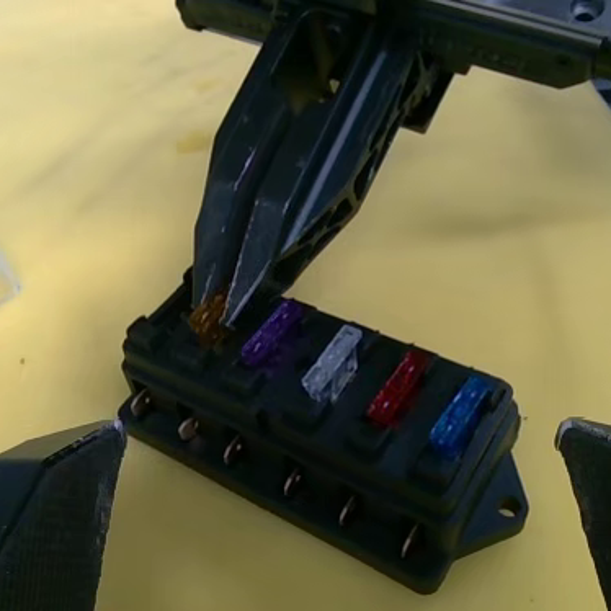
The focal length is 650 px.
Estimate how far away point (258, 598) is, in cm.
14.7
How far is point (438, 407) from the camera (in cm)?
14.3
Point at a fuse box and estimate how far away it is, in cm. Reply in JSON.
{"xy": [373, 441], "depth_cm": 13.7}
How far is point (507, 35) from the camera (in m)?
0.132
